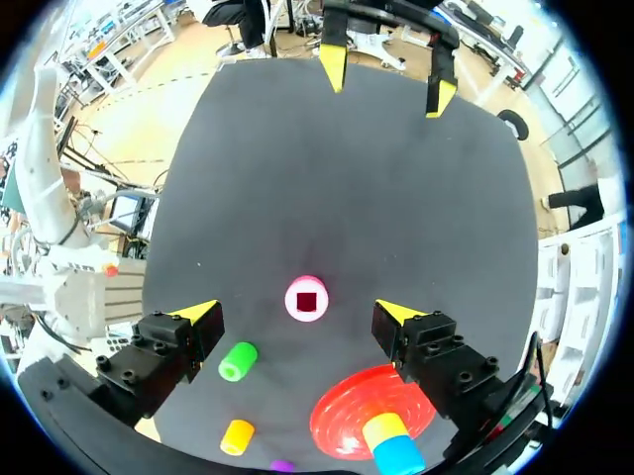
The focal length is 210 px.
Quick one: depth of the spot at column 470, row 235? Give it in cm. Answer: 21.4 centimetres.
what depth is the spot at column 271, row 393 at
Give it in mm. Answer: Looks like 191 millimetres.
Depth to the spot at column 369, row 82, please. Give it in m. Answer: 0.267 metres or so.
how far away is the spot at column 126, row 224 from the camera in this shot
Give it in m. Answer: I'd estimate 0.642 metres.
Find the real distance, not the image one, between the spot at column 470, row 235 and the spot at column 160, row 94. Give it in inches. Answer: It's about 89.2 inches.
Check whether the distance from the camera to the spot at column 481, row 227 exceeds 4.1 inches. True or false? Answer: True.
